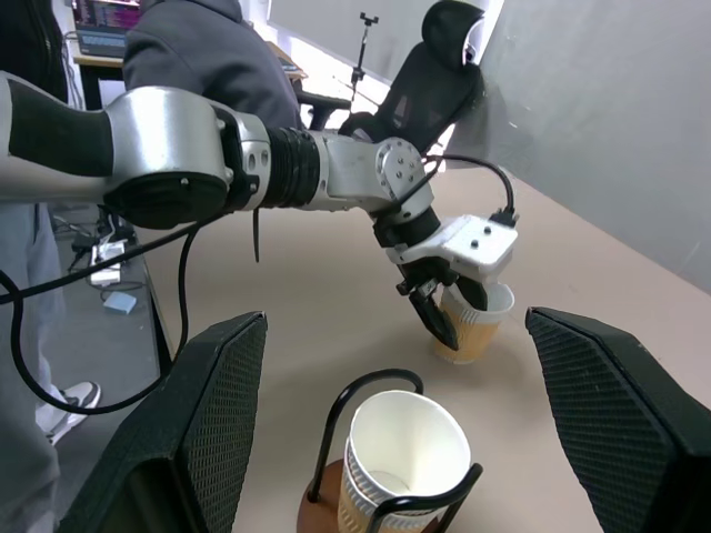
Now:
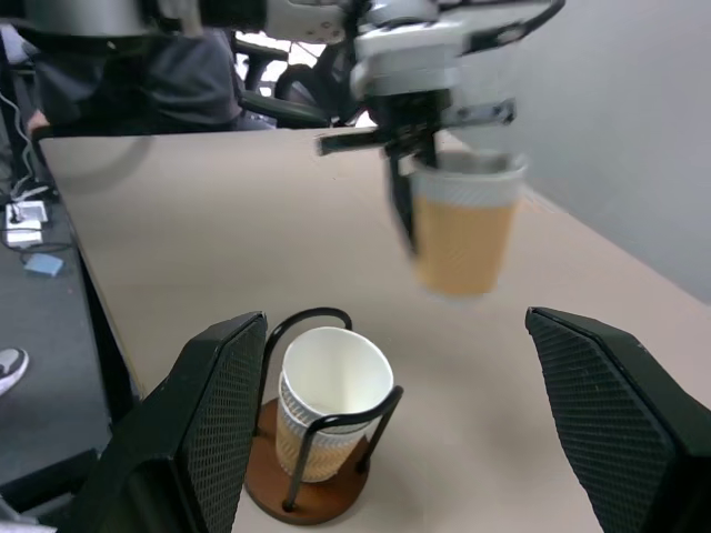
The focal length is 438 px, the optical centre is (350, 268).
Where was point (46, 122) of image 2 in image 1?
hidden
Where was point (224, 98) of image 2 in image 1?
hidden
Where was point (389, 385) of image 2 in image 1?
[465, 463]
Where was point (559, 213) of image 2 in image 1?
[642, 260]
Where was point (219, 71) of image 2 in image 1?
[286, 121]
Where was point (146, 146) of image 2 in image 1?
hidden
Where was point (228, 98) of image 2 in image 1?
hidden
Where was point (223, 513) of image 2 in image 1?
on the gripper
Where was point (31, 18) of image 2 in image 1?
moved
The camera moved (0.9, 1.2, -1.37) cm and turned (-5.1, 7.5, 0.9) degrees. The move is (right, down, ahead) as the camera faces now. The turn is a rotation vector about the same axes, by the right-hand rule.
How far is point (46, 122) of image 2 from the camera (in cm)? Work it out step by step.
Same point in image 1: hidden, so can't triangulate
Depth by eye ≈ 108.5 cm
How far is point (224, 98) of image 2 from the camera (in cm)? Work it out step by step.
Same point in image 1: hidden, so can't triangulate
Depth by eye ≈ 110.7 cm
